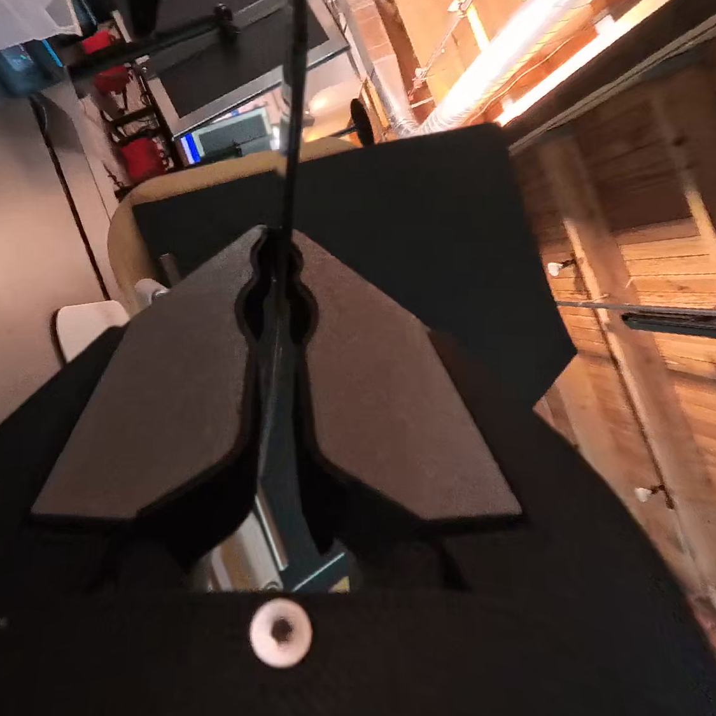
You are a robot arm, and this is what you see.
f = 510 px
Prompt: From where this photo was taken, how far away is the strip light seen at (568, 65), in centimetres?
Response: 264.3cm from the camera.

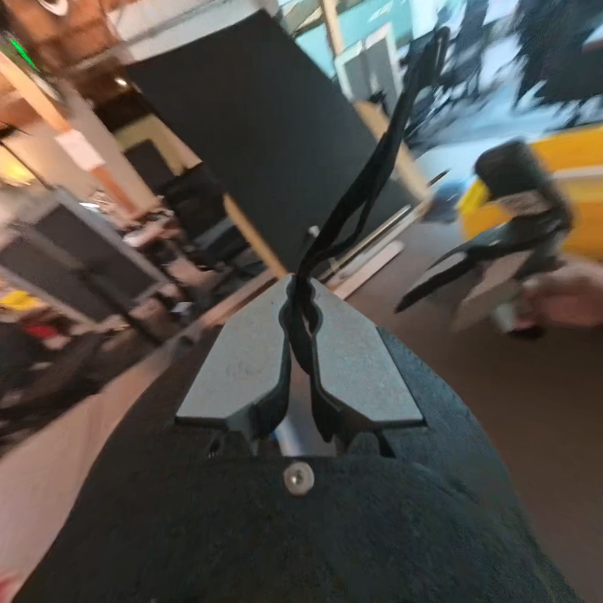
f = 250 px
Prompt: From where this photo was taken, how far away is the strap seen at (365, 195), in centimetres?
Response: 12.7cm from the camera.

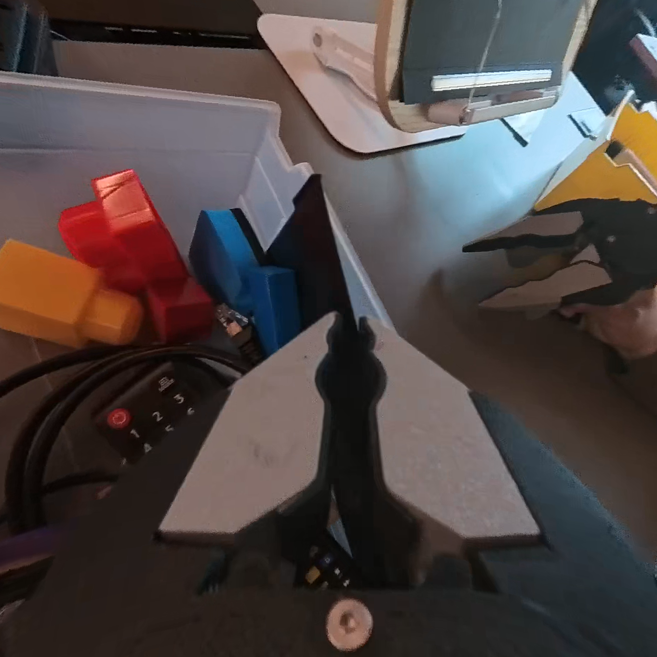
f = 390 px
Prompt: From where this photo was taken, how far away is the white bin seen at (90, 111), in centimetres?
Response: 16.1cm from the camera.

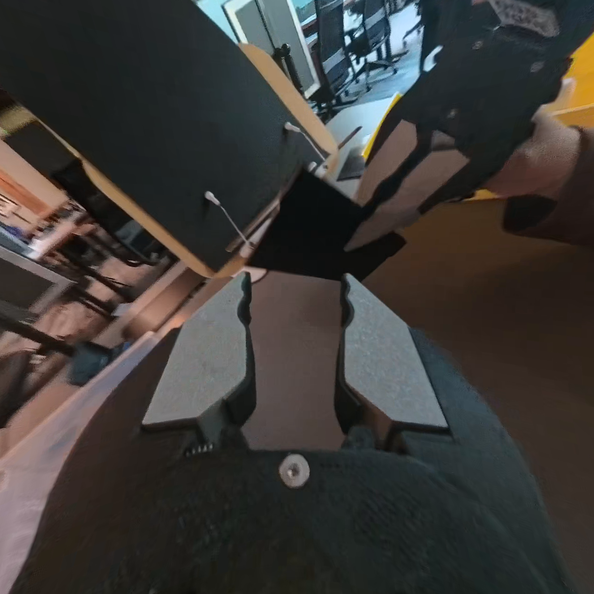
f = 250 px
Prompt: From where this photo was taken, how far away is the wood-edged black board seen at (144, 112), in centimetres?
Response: 33.0cm from the camera.

